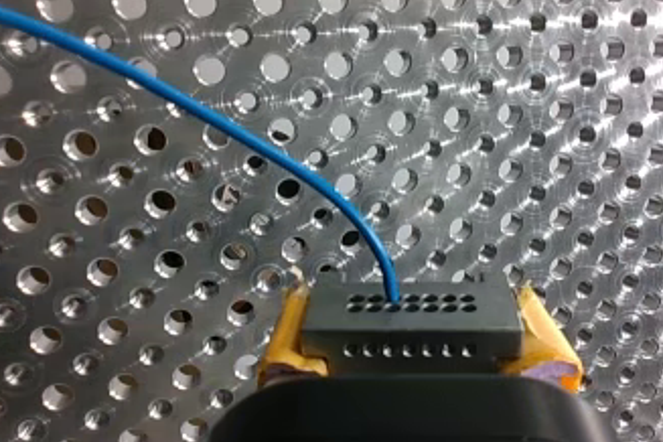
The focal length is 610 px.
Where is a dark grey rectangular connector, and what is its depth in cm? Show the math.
Location: (449, 331)
Edge pixels: (305, 324), (520, 324)
Span in the image = 520 - 305 = 215 px
Actual span ~ 4.3 cm
Depth = focal length * actual span / span in the image = 610 * 4.3 / 215 = 12.2 cm
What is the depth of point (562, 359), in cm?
11.9
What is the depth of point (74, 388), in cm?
20.1
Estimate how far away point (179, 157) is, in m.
0.19
